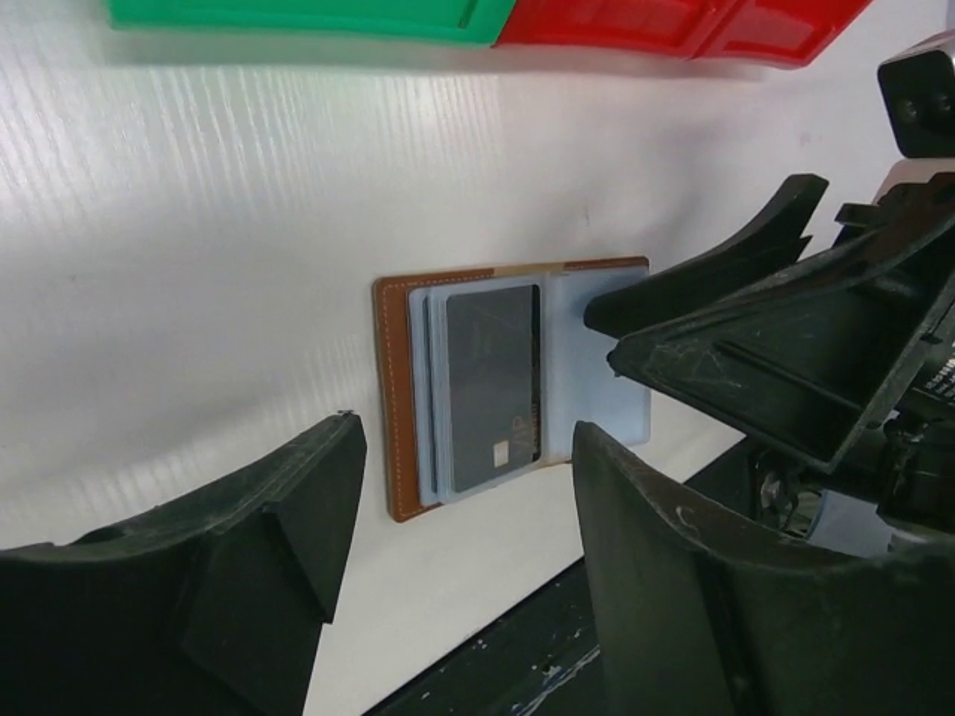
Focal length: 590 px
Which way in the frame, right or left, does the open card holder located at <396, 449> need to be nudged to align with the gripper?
right

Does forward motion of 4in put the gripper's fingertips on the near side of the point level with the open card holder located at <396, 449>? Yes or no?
no

